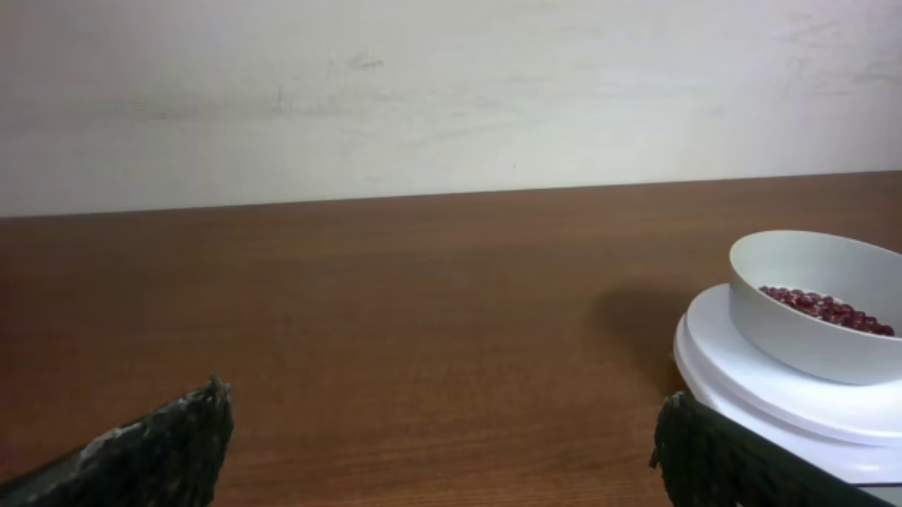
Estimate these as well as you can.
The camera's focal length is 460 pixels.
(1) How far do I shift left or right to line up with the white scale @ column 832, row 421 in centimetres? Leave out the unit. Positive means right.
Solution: +21
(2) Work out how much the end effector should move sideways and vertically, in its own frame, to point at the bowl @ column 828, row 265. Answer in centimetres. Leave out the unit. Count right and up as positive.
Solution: [+27, -8]
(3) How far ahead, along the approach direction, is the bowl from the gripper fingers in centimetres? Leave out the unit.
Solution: 22
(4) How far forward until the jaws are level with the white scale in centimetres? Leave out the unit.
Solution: 11
